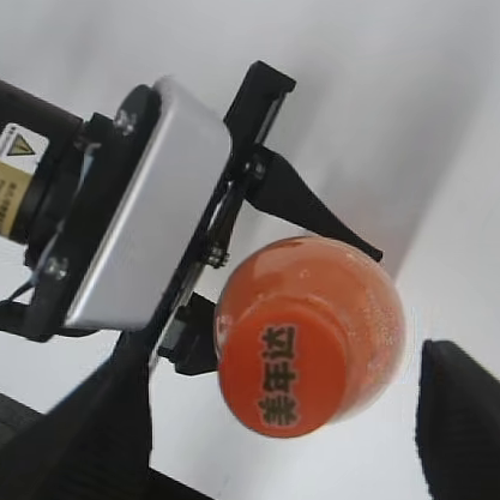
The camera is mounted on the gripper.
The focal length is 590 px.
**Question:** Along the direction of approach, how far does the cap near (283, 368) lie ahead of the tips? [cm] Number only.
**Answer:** 0.6

